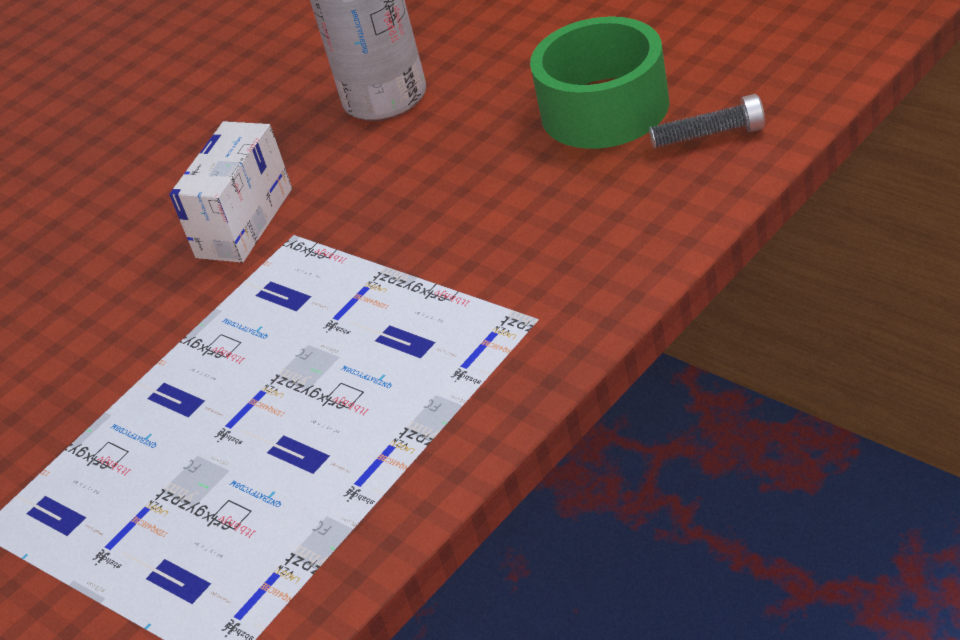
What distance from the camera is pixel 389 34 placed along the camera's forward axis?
44.34 inches

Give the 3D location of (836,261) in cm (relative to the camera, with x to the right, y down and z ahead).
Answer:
(37.1, -6.1, 162.6)

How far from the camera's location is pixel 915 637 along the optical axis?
62.06 inches

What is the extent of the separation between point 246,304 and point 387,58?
221 mm

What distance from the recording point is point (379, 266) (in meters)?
1.045

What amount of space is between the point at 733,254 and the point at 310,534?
0.328 metres

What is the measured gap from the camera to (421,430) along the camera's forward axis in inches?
36.41

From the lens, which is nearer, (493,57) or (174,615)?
(174,615)

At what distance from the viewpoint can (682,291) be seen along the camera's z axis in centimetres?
97.0

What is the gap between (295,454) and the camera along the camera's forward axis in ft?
3.053

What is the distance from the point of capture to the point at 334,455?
3.030 feet

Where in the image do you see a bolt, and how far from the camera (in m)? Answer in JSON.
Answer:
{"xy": [712, 122], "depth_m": 1.064}

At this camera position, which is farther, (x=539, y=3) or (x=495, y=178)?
(x=539, y=3)

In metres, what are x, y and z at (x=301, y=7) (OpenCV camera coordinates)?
(-0.151, -0.264, 1.321)

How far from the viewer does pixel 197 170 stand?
3.498 feet

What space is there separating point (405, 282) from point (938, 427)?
0.864 metres

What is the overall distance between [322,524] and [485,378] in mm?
137

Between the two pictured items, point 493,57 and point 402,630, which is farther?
point 402,630
